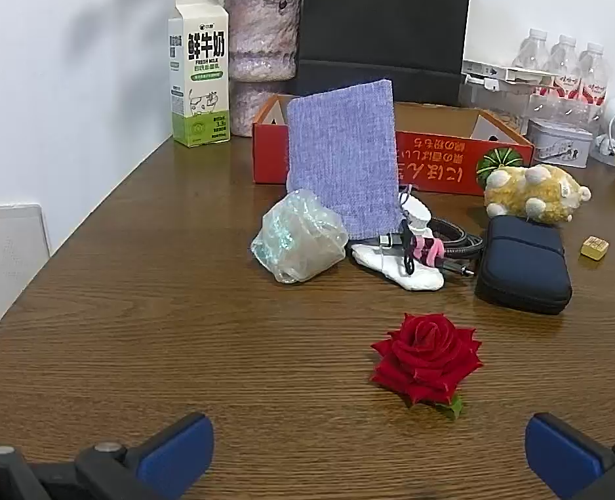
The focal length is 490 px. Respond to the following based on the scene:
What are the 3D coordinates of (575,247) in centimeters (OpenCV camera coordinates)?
(26.7, -0.7, 44.0)

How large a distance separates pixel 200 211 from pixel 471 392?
329 millimetres

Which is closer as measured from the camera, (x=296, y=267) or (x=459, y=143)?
(x=296, y=267)

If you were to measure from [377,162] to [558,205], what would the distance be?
167 mm

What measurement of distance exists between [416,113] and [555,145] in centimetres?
23.9

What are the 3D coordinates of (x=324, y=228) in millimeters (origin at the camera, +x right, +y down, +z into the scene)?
(12, -16, 351)

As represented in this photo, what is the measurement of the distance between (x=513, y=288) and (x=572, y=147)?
0.532m

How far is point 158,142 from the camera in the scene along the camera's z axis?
88.5 cm

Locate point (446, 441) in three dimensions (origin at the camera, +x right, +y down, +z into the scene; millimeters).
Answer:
(69, 96, 226)

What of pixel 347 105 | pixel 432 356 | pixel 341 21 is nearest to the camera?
pixel 432 356

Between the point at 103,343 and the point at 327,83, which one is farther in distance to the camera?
the point at 327,83

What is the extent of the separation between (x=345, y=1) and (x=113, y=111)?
47.2 cm

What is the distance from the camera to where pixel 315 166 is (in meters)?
0.416

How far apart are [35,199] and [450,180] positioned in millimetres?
850

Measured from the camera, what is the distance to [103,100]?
2.784ft

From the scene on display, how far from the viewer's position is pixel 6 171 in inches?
35.74

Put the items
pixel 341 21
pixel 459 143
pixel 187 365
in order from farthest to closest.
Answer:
pixel 341 21 → pixel 459 143 → pixel 187 365

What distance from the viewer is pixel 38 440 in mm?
219

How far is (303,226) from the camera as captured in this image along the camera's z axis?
0.342 meters

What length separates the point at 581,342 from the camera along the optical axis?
299 millimetres

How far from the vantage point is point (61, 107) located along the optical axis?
2.800ft

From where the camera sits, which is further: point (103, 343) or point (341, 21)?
point (341, 21)

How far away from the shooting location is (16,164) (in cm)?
90.3
